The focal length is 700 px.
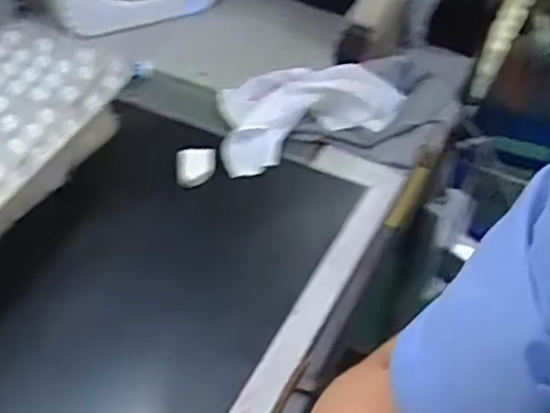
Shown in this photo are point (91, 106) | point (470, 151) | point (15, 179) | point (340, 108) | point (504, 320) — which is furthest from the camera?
point (470, 151)

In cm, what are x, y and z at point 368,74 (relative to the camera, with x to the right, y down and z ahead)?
(9.8, -14.0, 74.8)

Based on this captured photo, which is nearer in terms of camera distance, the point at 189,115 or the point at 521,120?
the point at 189,115

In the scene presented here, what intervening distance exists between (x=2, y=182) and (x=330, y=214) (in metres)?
0.291

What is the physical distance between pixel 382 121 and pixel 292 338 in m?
0.292

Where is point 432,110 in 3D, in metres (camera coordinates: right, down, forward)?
(0.167, -0.102, 0.755)

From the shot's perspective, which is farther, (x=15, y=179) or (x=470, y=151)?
(x=470, y=151)

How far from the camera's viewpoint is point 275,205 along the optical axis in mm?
634

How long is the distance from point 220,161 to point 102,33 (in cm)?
29.5

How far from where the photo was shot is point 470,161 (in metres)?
1.148

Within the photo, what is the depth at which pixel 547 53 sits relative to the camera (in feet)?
5.068

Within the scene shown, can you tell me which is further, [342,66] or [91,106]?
[342,66]

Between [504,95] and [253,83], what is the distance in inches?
37.60

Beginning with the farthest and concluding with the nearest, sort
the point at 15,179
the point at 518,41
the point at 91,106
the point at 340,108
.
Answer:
the point at 518,41 → the point at 340,108 → the point at 91,106 → the point at 15,179

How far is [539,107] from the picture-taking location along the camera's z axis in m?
1.586

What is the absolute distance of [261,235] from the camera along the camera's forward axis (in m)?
0.622

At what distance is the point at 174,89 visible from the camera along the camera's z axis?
2.490ft

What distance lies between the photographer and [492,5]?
34.31 inches

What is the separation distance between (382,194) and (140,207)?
8.39 inches

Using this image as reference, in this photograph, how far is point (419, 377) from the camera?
33.8 cm

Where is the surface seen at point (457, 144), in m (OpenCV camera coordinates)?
(0.281, -0.096, 1.094)

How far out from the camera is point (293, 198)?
2.097 ft

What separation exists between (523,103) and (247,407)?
1301 millimetres
